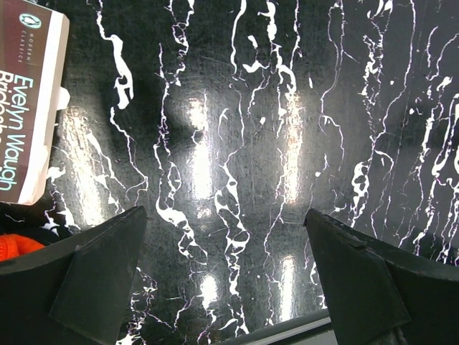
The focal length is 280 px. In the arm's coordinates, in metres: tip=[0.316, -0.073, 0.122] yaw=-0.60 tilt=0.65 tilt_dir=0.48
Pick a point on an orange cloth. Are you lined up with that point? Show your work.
Orange cloth: pixel (15, 246)
Going straight down, the gripper lands at: (186, 161)
Error right in the picture ≈ -0.129 m
Error up in the picture ≈ -0.043 m
Picture right, in the arm's axes = (cos(yaw), sin(yaw)) = (cos(-0.60), sin(-0.60)) = (0.825, -0.565)
Picture up, in the arm's axes = (-sin(yaw), cos(yaw)) = (0.565, 0.825)
Move = error right × picture right + error up × picture up = -0.129 × (0.825, -0.565) + (-0.043) × (0.565, 0.825) = (-0.131, 0.037) m
Goal = tip + move = (0.316, -0.073) + (-0.131, 0.037) = (0.185, -0.036) m
Distance to move = √((-0.131)² + 0.037²) = 0.136 m
Lined up (within 0.02 m)? 0.136 ≥ 0.02, so no
